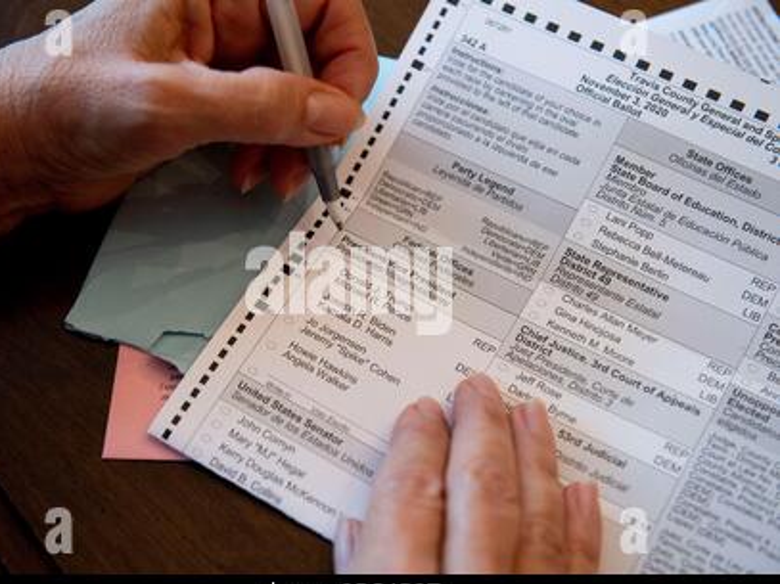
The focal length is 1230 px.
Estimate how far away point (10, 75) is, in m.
0.472
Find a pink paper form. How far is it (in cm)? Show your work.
Pixel: (138, 406)
Edges: (131, 458), (144, 353)
Apparent size = sqrt((144 - 131)^2 + (458 - 353)^2) = 106 px
Physical size: about 4.0 cm
Distance = focal length * physical size / apparent size = 1230 * 4.0 / 106 = 46.4 cm
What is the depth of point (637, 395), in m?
0.453
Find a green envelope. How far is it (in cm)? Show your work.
Pixel: (184, 253)
Edges: (100, 337), (384, 58)
Apparent size = sqrt((384 - 100)^2 + (337 - 58)^2) = 398 px
Physical size: about 15.8 cm
Distance = focal length * physical size / apparent size = 1230 * 15.8 / 398 = 48.8 cm
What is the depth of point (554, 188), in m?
0.477
